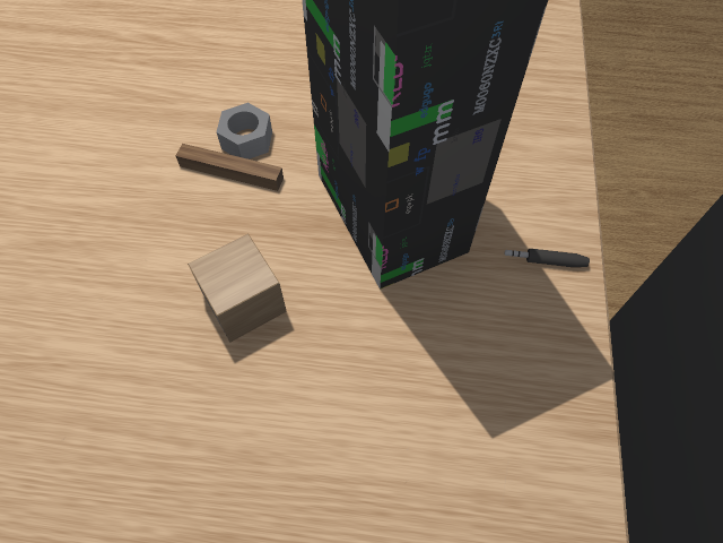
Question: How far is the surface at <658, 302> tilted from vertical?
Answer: 0°

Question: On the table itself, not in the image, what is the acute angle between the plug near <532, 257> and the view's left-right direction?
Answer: 8°

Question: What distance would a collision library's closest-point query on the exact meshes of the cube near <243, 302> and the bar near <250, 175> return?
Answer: 6 centimeters

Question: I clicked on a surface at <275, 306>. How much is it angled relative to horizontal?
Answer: 90°

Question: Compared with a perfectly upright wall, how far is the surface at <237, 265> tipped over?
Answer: 90°

